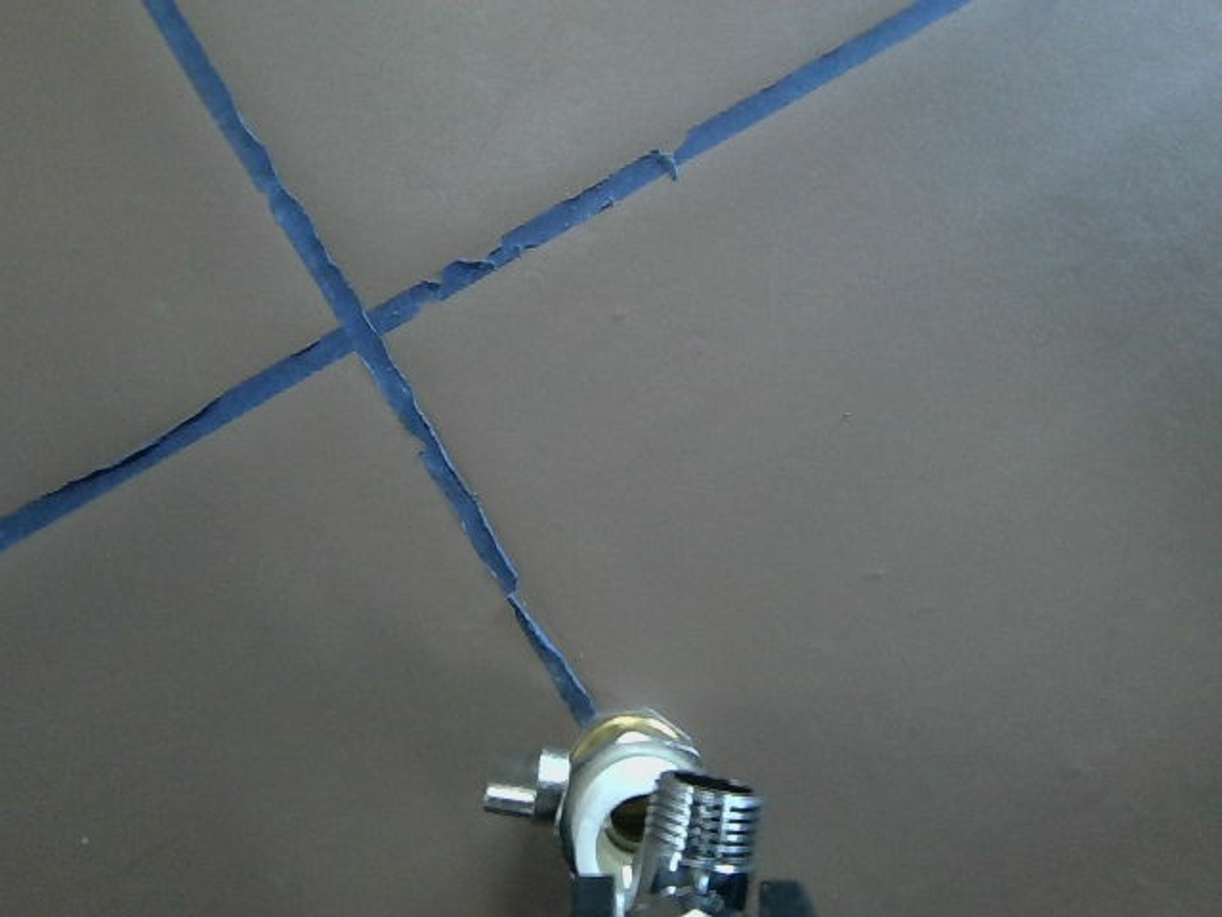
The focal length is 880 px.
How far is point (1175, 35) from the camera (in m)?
0.34
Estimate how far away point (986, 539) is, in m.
0.31
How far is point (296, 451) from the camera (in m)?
0.30
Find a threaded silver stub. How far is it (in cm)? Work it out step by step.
Pixel: (697, 845)
Edge pixels: (641, 840), (753, 854)
Size in the image = sqrt((753 - 641)^2 + (854 - 840)^2) = 113 px
True size: about 1.9 cm
Depth = focal length * true size / size in the image = 880 * 1.9 / 113 = 14.8 cm
